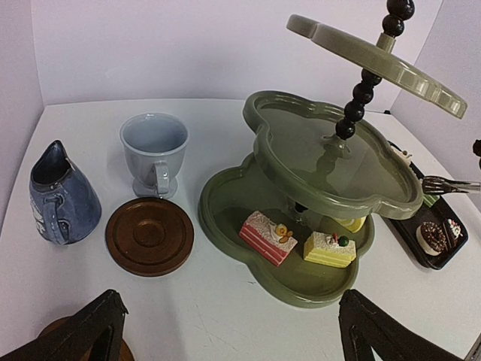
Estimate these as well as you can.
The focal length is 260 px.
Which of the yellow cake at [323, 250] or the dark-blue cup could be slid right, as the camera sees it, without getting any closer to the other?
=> the yellow cake
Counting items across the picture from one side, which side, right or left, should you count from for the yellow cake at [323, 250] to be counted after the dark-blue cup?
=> left
